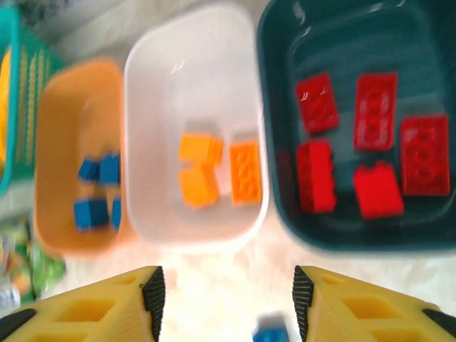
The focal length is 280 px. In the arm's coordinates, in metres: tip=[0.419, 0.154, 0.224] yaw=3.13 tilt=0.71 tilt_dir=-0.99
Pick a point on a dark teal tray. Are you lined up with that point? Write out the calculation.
Dark teal tray: pixel (335, 43)
Spot straight below the gripper: (308, 237)
Error right in the picture: about 0.026 m
Error up in the picture: about 0.195 m
Picture right, in the arm's axes = (cos(yaw), sin(yaw)) = (cos(3.13), sin(3.13)) = (-1.000, 0.012)
Picture up, in the arm's axes = (-sin(yaw), cos(yaw)) = (-0.012, -1.000)
Move = error right * picture right + error up * picture up = 0.026 * (-1.000, 0.012) + 0.195 * (-0.012, -1.000) = (-0.028, -0.195) m
Target = tip + move = (0.419, 0.154) + (-0.028, -0.195) = (0.391, -0.041) m
Length of the move = sqrt((-0.028)^2 + (-0.195)^2) = 0.197 m
Lined up (within 0.02 m)? 0.197 >= 0.02, so no
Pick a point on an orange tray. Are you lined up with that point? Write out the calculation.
Orange tray: pixel (60, 142)
Spot straight below the gripper: (308, 237)
Error right in the picture: about -0.357 m
Error up in the picture: about 0.122 m
Picture right, in the arm's axes = (cos(yaw), sin(yaw)) = (cos(3.13), sin(3.13)) = (-1.000, 0.012)
Picture up, in the arm's axes = (-sin(yaw), cos(yaw)) = (-0.012, -1.000)
Move = error right * picture right + error up * picture up = -0.357 * (-1.000, 0.012) + 0.122 * (-0.012, -1.000) = (0.356, -0.126) m
Target = tip + move = (0.419, 0.154) + (0.356, -0.126) = (0.775, 0.028) m
Length of the move = sqrt(0.356^2 + (-0.126)^2) = 0.378 m
Lined up (within 0.02 m)? 0.378 >= 0.02, so no
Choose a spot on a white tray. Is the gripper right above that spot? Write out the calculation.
White tray: pixel (192, 85)
Spot straight below the gripper: (308, 237)
Error right in the picture: about -0.148 m
Error up in the picture: about 0.181 m
Picture right, in the arm's axes = (cos(yaw), sin(yaw)) = (cos(3.13), sin(3.13)) = (-1.000, 0.012)
Picture up, in the arm's axes = (-sin(yaw), cos(yaw)) = (-0.012, -1.000)
Move = error right * picture right + error up * picture up = -0.148 * (-1.000, 0.012) + 0.181 * (-0.012, -1.000) = (0.146, -0.183) m
Target = tip + move = (0.419, 0.154) + (0.146, -0.183) = (0.565, -0.029) m
Length of the move = sqrt(0.146^2 + (-0.183)^2) = 0.234 m
Lined up (within 0.02 m)? 0.234 >= 0.02, so no
